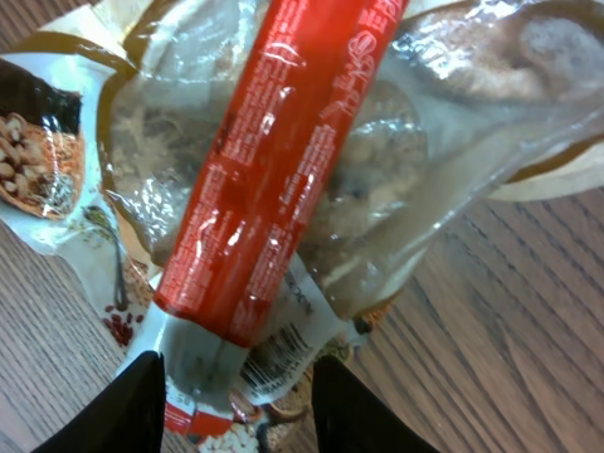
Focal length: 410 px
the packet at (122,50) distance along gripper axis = 5.4 centimeters.
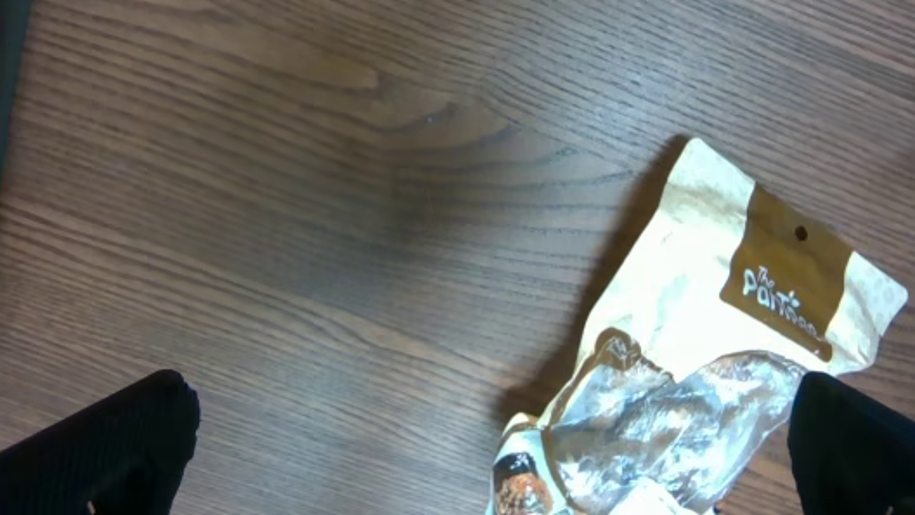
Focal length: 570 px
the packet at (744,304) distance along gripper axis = 14.7 centimeters.
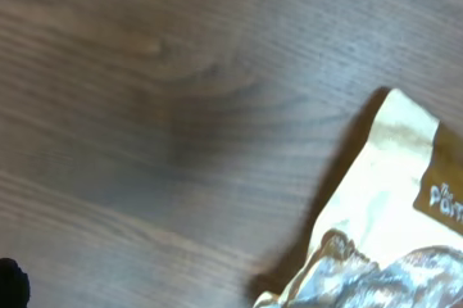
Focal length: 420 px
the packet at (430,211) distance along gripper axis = 14.7 centimeters.
